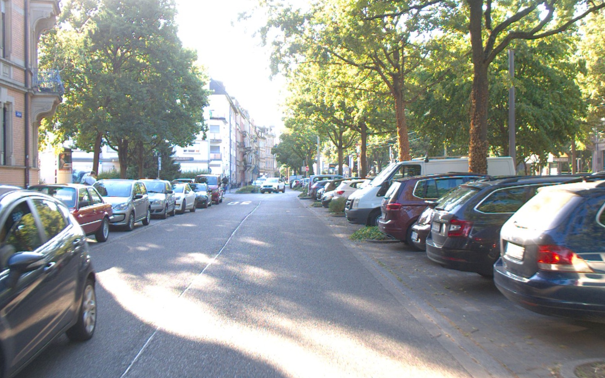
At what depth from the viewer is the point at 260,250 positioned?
13577 millimetres

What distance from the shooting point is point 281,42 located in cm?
2519

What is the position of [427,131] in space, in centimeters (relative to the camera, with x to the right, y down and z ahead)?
(691, -302, 3519)

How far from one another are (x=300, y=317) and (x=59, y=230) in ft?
9.18

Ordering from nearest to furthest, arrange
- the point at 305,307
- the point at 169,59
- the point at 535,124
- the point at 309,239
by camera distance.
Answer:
the point at 305,307 → the point at 309,239 → the point at 535,124 → the point at 169,59

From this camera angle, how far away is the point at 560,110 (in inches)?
1189

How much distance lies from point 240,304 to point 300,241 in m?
8.08

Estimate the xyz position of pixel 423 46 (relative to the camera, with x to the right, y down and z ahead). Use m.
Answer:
(4.59, -5.18, 24.10)

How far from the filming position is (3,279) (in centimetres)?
431

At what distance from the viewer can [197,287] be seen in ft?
29.0

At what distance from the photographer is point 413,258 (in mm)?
12377

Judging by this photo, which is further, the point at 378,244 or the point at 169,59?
the point at 169,59

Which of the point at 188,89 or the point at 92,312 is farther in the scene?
the point at 188,89

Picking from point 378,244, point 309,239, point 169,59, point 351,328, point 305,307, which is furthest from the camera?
point 169,59

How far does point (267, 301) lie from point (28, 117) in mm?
19472

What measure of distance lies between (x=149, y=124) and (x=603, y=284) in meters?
32.8

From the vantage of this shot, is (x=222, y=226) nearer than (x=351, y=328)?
No

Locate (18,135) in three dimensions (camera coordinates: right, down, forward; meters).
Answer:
(-10.66, -1.92, 23.52)

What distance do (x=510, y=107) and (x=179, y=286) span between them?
2335 cm

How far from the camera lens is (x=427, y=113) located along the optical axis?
1556 inches

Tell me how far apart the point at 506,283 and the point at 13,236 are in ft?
15.5

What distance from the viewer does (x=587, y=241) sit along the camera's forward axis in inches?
212

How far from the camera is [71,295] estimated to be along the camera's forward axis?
5463 millimetres
